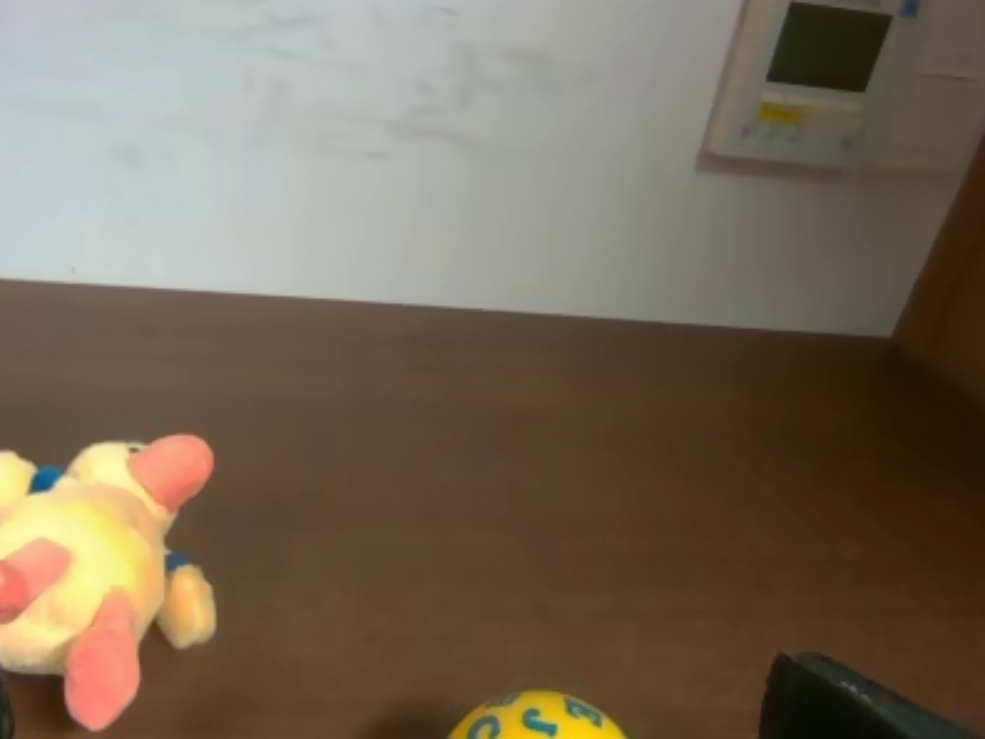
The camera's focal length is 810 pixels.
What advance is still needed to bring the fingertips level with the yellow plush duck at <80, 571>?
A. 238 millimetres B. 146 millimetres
B.

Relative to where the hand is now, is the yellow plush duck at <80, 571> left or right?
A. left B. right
A.

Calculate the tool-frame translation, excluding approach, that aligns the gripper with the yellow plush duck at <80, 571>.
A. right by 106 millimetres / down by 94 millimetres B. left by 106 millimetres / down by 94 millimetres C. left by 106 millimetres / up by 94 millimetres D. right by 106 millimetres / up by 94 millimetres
B.

